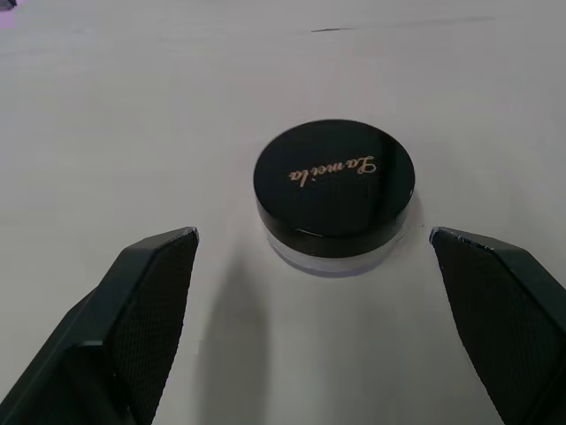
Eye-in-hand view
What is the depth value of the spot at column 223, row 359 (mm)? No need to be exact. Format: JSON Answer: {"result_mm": 105}
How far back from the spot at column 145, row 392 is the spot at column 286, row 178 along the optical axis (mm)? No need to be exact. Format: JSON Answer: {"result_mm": 50}
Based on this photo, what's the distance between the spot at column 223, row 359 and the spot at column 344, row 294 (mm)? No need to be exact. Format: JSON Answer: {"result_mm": 43}
